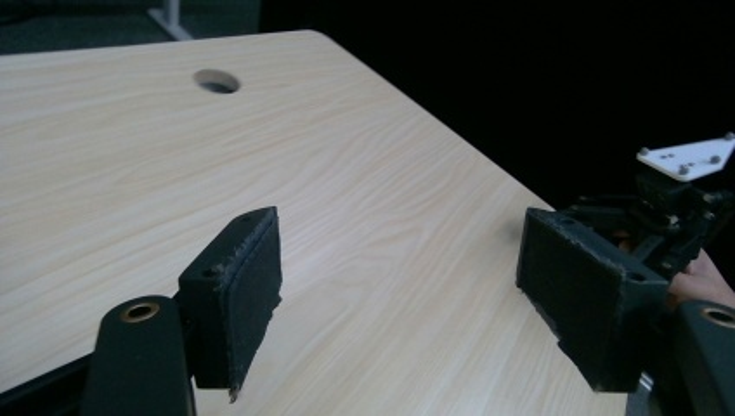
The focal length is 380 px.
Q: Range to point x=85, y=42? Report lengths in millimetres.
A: It's about 1433mm away.
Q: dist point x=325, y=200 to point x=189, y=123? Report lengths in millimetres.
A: I get 152mm.
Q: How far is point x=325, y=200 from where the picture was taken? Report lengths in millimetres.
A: 362mm or so.
